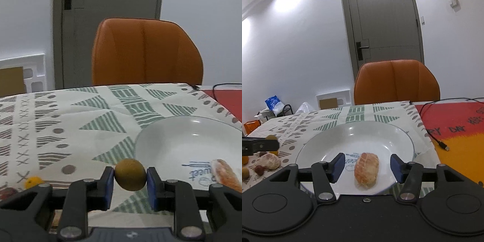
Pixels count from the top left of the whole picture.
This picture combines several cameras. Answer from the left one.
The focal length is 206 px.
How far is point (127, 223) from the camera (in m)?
0.210
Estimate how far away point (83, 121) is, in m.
0.370
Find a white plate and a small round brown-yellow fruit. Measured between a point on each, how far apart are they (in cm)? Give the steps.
White plate: at (161, 137), depth: about 31.1 cm
Small round brown-yellow fruit: at (130, 174), depth: about 14.0 cm
Difference across the image: about 4.8 cm
Depth difference = 31.1 - 14.0 = 17.1 cm
Straight-line distance = sqrt(difference across the image^2 + depth difference^2) = sqrt(4.8^2 + 17.1^2) = 17.8 cm
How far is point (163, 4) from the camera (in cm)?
154.4
